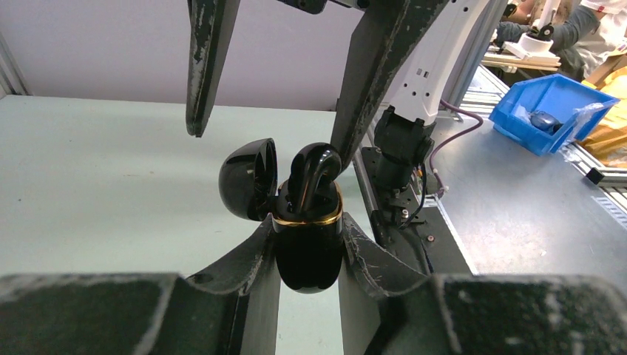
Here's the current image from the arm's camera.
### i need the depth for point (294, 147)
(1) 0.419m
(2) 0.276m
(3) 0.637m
3

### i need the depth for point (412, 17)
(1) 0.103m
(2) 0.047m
1

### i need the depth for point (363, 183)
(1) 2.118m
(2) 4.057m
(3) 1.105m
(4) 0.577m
4

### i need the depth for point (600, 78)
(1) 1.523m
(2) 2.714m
1

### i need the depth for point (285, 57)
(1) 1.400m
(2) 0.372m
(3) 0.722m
3

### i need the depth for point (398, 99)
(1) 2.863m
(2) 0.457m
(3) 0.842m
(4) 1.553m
2

